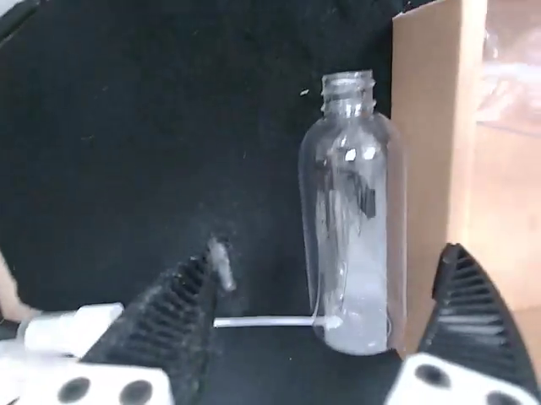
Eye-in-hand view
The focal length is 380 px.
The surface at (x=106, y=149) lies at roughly 16.3cm from the camera.
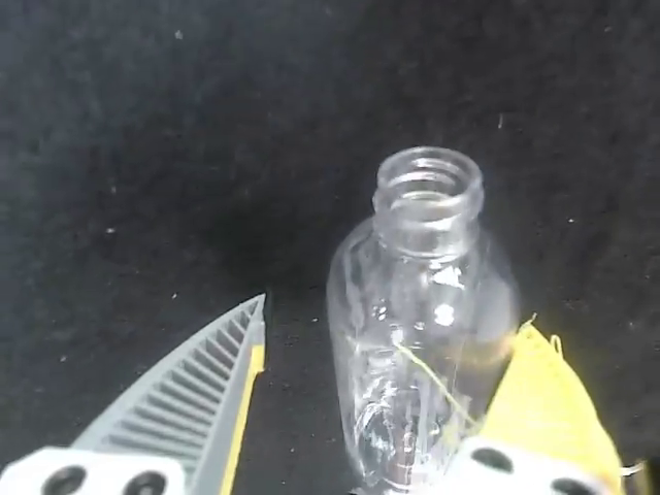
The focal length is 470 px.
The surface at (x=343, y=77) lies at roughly 8.7cm from the camera.
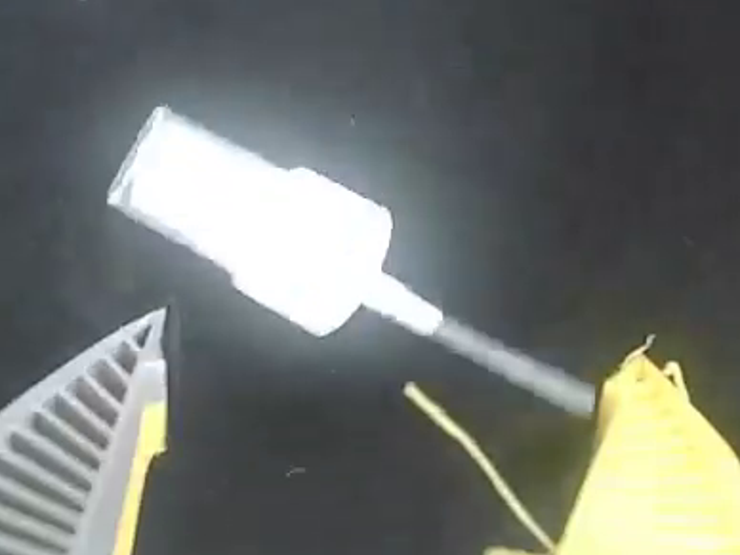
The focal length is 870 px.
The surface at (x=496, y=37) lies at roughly 13.9cm from the camera.
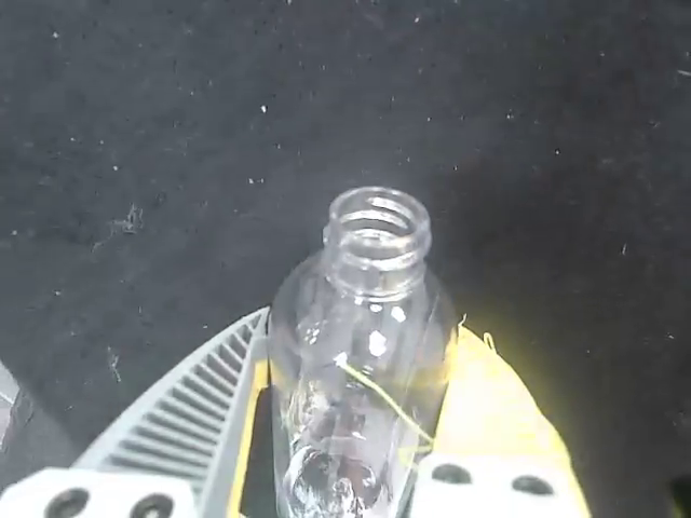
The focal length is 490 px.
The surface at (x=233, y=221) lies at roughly 15.7cm from the camera.
